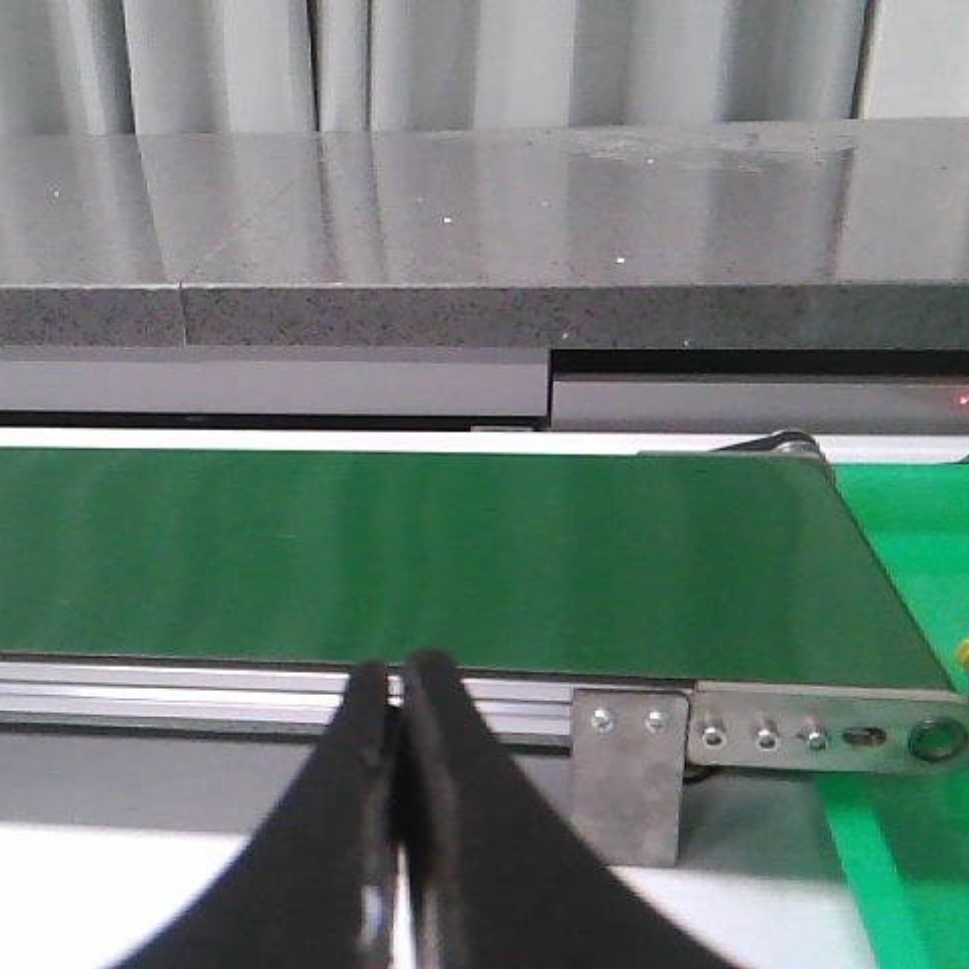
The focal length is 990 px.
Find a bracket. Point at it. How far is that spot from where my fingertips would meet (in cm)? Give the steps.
Where the fingertips would meet: pixel (413, 732), depth ≈ 11.7 cm
Bracket: pixel (626, 731), depth ≈ 29.2 cm
Ahead = object depth - fingertip depth = 29.2 - 11.7 = 17.5 cm
Right of the fingertips ≈ 6.4 cm
Down from the fingertips ≈ 4.7 cm
Distance = √(ahead² + right² + down²) = √(17.5² + 6.4² + 4.7²) = 19.2 cm
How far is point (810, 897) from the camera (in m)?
0.302
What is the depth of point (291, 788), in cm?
8.5
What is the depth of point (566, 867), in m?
0.072
